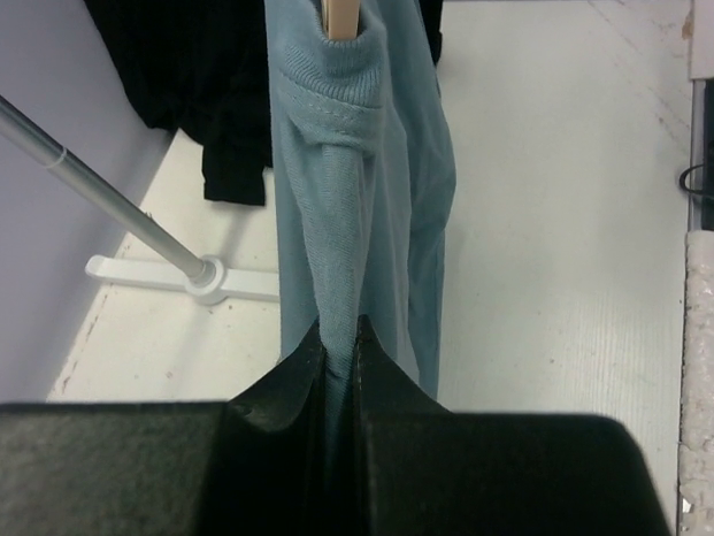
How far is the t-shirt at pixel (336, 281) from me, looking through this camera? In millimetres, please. 120 mm
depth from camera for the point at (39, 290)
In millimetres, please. 590 mm
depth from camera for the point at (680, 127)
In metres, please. 0.51 m
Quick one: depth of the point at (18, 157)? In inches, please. 21 in
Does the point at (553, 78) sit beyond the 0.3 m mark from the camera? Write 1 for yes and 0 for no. 1
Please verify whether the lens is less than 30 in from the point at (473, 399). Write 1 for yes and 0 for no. 1
